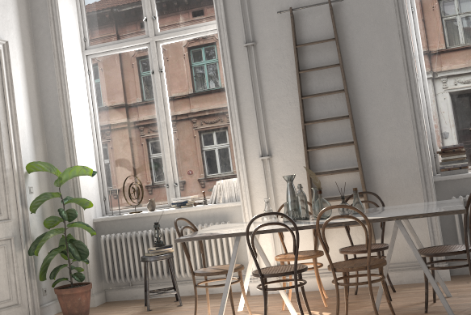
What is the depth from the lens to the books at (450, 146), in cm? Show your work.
Edge pixels: (440, 147), (464, 146)
Real span parallel to the image plane ≈ 23.2 cm
Apparent span = √((464 − 440)² + (147 − 146)²) = 24 px
Focal length ≈ 720 px
Distance from the camera = focal length × real span ÷ apparent span = 720 × 23.2 ÷ 24 = 696.0 cm
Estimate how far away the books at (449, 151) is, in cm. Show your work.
Edge pixels: (436, 151), (465, 150)
Real span parallel to the image plane ≈ 28.1 cm
Apparent span = √((465 − 436)² + (151 − 150)²) = 29 px
Distance from the camera = focal length × real span ÷ apparent span = 720 × 28.1 ÷ 29 = 697.7 cm
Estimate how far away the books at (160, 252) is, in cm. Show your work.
Edge pixels: (145, 252), (173, 250)
Real span parallel to the image plane ≈ 29.2 cm
Apparent span = √((173 − 145)² + (252 − 250)²) = 28 px
Distance from the camera = focal length × real span ÷ apparent span = 720 × 29.2 ÷ 28 = 750.9 cm
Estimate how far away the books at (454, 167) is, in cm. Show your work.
Edge pixels: (439, 168), (468, 165)
Real span parallel to the image plane ≈ 27.7 cm
Apparent span = √((468 − 439)² + (168 − 165)²) = 29 px
Distance from the camera = focal length × real span ÷ apparent span = 720 × 27.7 ÷ 29 = 687.7 cm
